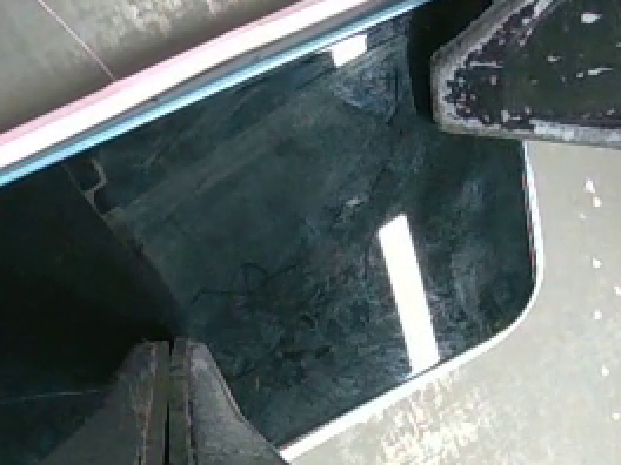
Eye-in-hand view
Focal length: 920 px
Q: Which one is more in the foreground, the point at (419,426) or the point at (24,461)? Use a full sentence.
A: Of the point at (419,426) and the point at (24,461), nearest the camera position is the point at (24,461).
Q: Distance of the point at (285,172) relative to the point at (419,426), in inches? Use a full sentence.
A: The distance separating the point at (419,426) and the point at (285,172) is roughly 3.0 inches.
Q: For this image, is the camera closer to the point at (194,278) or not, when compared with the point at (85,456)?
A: no
